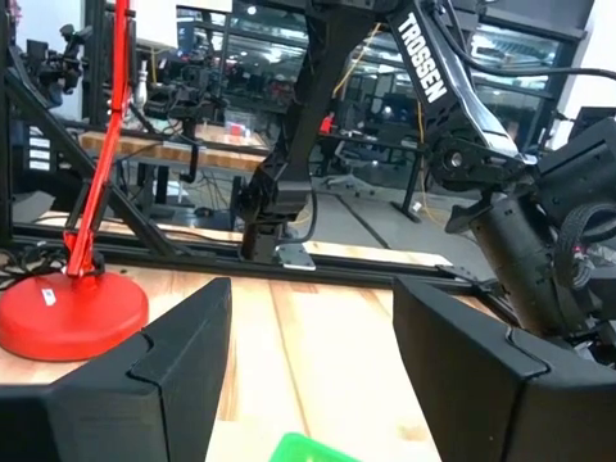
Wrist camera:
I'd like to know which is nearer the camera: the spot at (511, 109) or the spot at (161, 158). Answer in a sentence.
I'd say the spot at (161, 158).
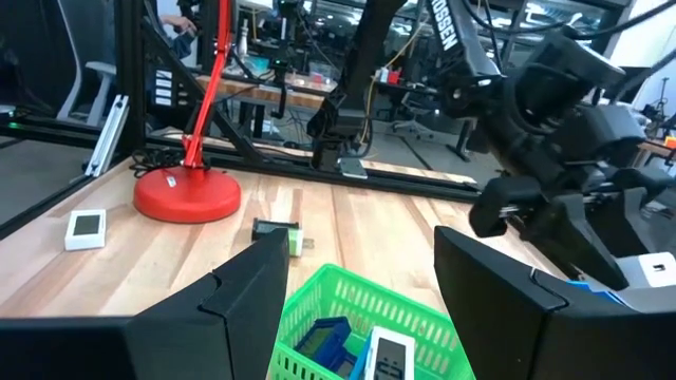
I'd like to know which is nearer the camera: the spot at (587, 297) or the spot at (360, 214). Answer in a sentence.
I'd say the spot at (587, 297).
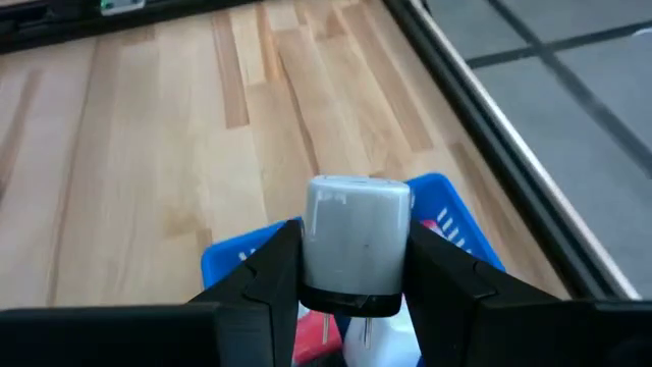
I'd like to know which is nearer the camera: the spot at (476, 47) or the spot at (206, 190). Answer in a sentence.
I'd say the spot at (206, 190).
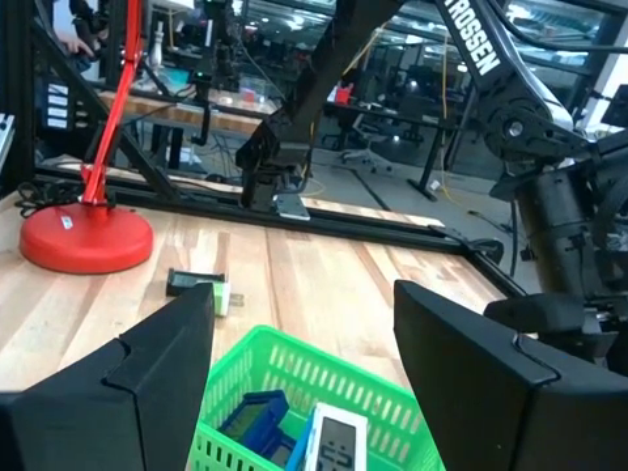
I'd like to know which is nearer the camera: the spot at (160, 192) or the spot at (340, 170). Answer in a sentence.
I'd say the spot at (160, 192).
